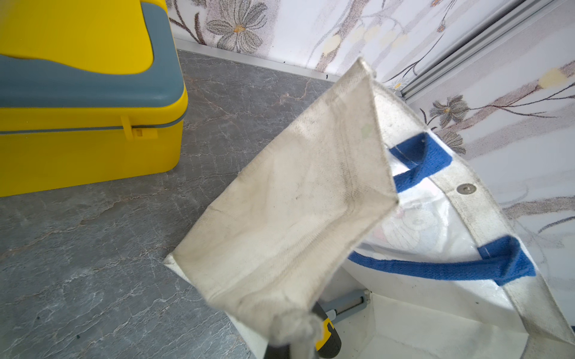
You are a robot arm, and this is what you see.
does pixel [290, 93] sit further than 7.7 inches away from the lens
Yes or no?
Yes.
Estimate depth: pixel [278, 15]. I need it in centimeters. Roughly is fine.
~35 centimeters.
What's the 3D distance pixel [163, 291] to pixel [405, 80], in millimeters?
~812 millimeters.
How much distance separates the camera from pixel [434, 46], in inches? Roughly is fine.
~22 inches.
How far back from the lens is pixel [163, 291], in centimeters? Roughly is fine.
~22 centimeters.
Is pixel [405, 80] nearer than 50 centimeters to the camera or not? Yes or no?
No.
